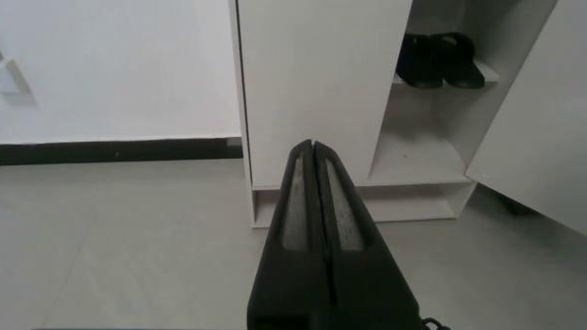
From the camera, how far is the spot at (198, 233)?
846 millimetres
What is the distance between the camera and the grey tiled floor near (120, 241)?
822 millimetres
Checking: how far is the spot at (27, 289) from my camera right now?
729 millimetres
